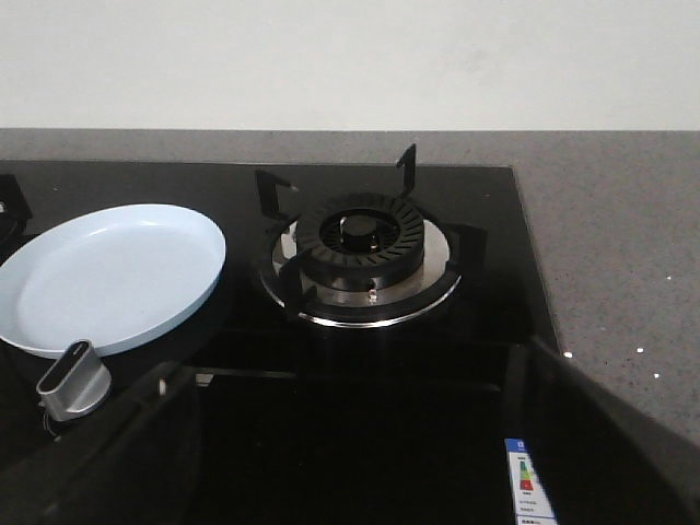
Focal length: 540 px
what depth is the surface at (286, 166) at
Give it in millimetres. 623
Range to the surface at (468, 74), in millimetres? 651
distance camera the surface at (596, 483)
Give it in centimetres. 8.4
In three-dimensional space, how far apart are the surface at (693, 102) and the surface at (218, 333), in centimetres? 61.5
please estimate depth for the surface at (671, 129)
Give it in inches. 26.4
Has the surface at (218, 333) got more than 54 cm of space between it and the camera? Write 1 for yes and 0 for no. 0
